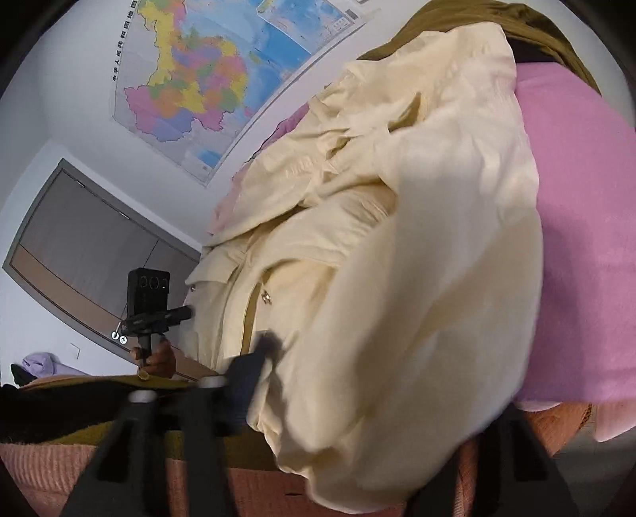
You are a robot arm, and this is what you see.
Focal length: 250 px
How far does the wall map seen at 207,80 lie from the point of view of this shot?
That's 0.501 m.

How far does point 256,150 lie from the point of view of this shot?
That's 0.743 m.

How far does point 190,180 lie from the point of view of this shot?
That's 0.964 m.

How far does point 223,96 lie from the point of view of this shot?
That's 0.555 m.

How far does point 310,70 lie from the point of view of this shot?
That's 0.452 m.

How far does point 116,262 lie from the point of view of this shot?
That's 1.186 m.

